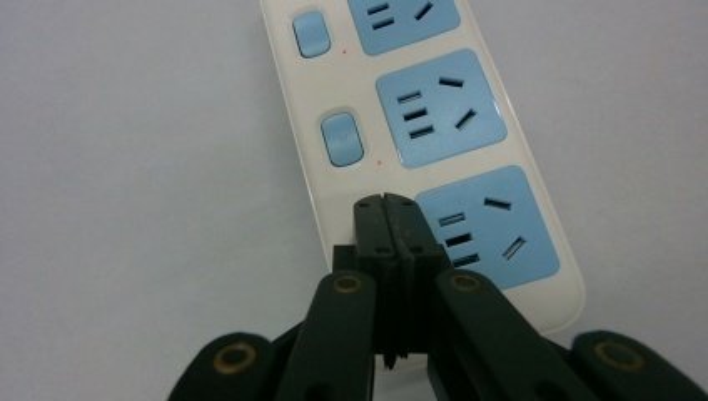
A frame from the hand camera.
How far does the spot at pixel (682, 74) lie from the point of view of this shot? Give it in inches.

The camera is 5.4 inches from the spot at pixel (682, 74).

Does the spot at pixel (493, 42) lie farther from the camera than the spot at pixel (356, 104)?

Yes

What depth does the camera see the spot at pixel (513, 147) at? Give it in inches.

I'd estimate 4.4 inches.

